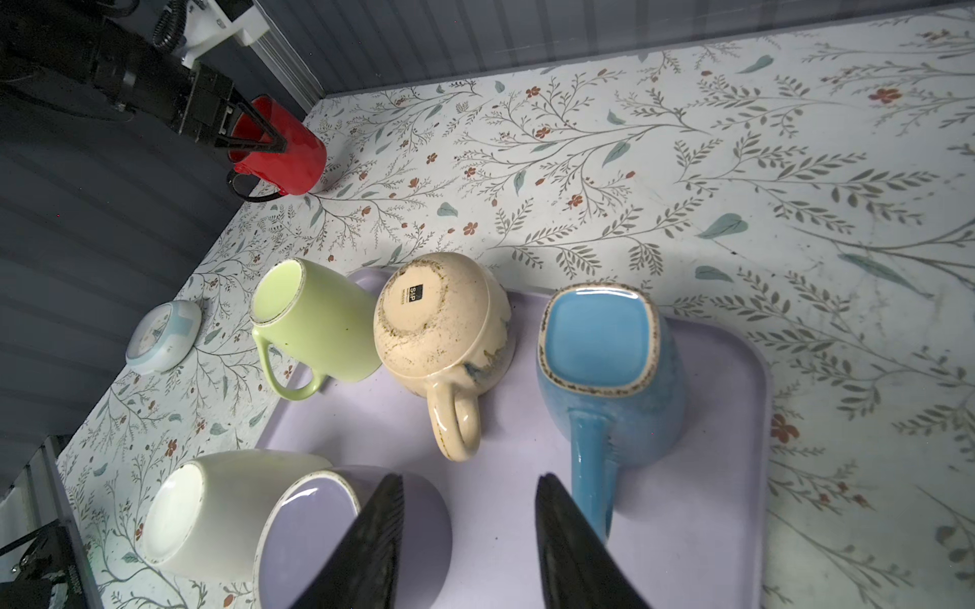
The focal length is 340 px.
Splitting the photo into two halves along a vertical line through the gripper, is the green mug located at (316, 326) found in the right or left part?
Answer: left
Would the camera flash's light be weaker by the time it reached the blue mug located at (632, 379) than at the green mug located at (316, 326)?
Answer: no
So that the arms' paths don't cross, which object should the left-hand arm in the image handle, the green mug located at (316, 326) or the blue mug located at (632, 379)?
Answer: the green mug
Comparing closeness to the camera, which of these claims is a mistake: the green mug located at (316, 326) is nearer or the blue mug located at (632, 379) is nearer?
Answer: the green mug is nearer
